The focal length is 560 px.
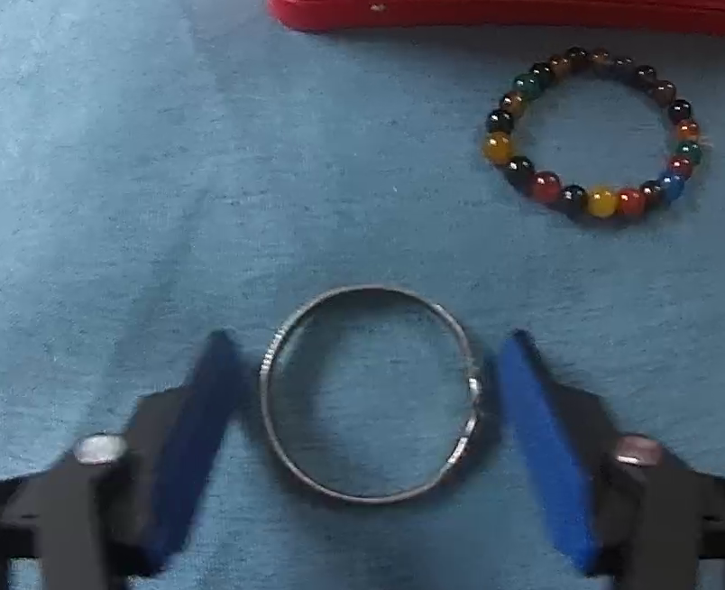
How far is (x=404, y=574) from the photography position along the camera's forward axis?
108 mm

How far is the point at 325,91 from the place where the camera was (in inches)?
5.68

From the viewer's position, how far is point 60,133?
13.9 centimetres

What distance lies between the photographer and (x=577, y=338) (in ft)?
0.409

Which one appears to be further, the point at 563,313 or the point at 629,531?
the point at 563,313

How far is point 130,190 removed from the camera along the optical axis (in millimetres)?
133

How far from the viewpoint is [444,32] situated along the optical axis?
152mm

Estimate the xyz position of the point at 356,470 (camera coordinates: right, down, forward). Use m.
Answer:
(-0.001, 0.038, 0.116)

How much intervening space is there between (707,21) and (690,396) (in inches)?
5.23

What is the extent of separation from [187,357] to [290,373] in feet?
0.079

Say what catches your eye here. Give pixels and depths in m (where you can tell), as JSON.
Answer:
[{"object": "multicoloured beaded bracelet", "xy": [604, 202]}, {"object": "silver bangle", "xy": [291, 465]}, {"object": "blue cloth", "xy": [7, 159], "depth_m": 0.136}]

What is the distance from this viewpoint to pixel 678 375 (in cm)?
12.1

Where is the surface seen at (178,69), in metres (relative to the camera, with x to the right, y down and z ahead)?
(-0.055, -0.064, 0.146)

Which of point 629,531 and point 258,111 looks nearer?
point 629,531

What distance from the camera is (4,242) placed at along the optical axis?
0.420ft

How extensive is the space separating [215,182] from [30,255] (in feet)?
0.180

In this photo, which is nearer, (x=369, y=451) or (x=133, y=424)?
(x=133, y=424)

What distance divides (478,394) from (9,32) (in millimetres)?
193
